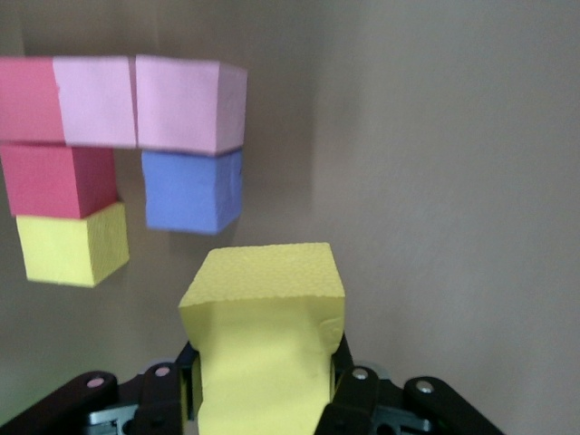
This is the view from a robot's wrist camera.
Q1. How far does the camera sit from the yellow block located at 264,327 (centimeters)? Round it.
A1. 12 cm

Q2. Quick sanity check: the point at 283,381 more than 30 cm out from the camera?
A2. No

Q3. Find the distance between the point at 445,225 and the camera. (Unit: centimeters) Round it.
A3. 30 cm

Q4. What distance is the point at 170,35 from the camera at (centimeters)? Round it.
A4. 29 cm

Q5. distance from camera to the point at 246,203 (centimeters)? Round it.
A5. 32 cm

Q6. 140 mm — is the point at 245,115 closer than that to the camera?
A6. No

